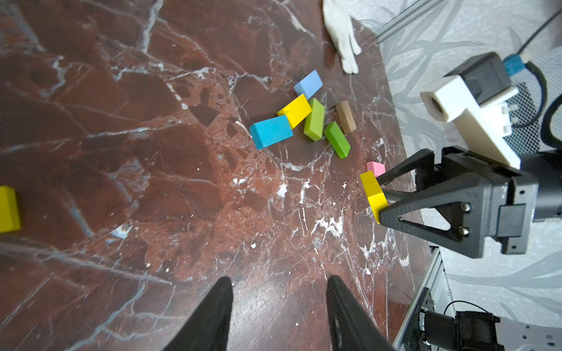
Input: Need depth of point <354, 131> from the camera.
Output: Approx. 0.438 meters.
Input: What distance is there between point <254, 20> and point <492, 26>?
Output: Approx. 0.680 meters.
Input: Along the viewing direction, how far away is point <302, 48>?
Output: Approx. 0.359 meters.
